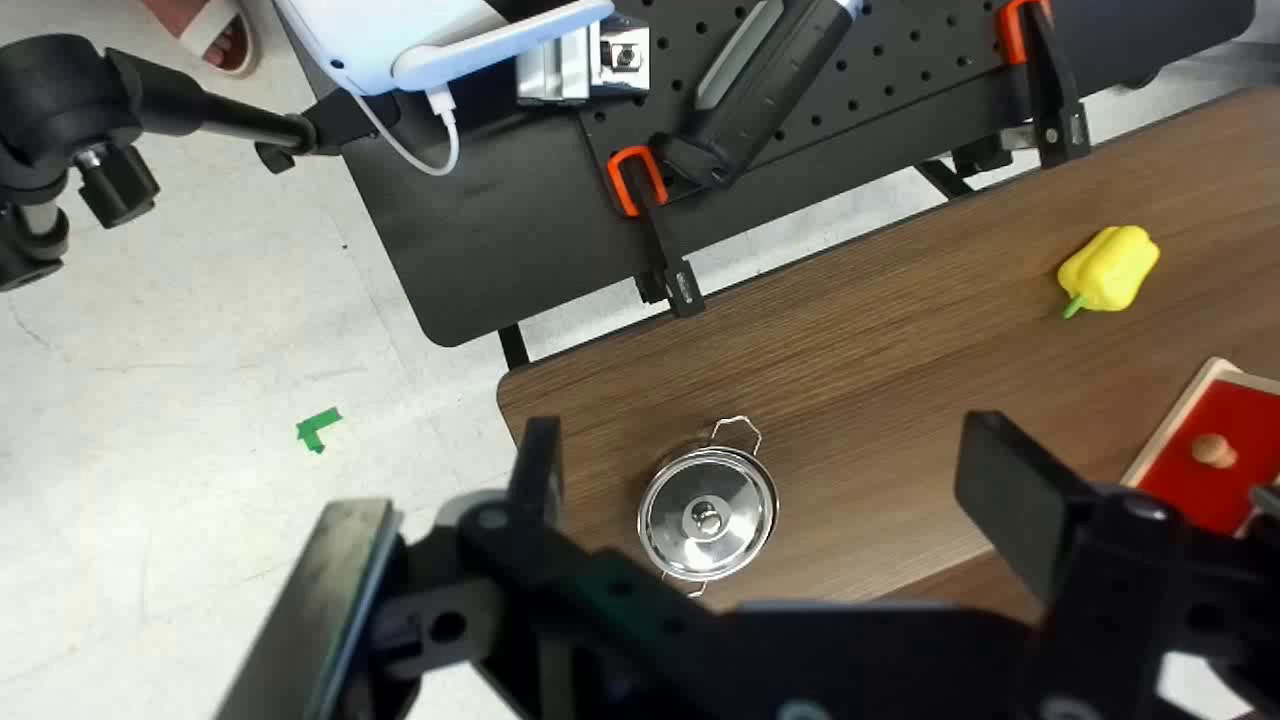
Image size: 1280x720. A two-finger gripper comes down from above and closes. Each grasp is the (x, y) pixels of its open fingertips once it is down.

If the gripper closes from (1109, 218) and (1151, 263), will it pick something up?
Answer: Yes

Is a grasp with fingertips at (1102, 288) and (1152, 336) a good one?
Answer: No

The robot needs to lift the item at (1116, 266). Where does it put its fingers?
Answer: [[1091, 322], [1125, 213]]

